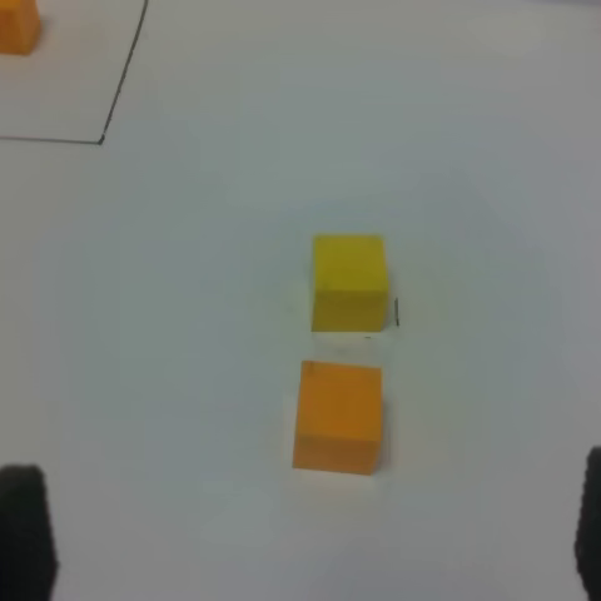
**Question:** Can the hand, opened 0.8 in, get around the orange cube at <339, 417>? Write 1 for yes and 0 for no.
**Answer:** 0

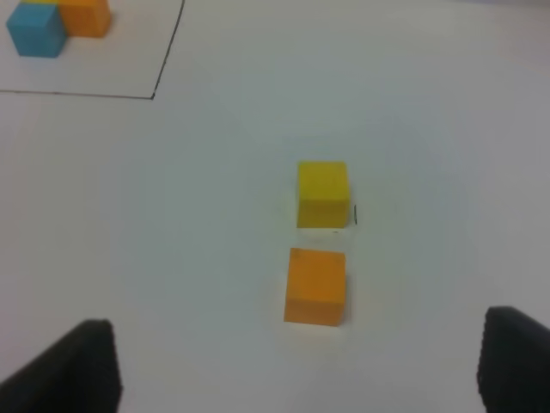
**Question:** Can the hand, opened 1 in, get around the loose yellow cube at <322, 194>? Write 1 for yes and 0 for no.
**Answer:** 0

